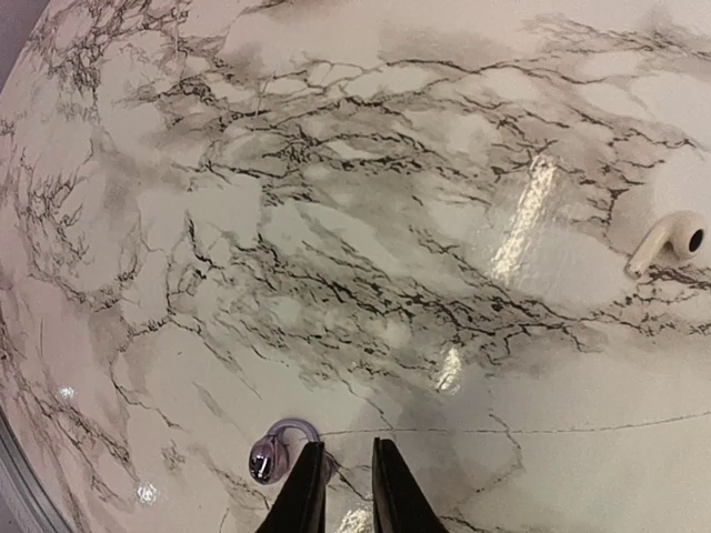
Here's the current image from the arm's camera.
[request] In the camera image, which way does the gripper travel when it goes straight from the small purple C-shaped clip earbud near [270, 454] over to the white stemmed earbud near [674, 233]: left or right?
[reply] right
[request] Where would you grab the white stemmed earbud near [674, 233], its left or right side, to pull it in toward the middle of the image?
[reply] left
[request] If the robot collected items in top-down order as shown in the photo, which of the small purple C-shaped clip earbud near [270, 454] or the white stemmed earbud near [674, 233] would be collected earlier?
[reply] the white stemmed earbud
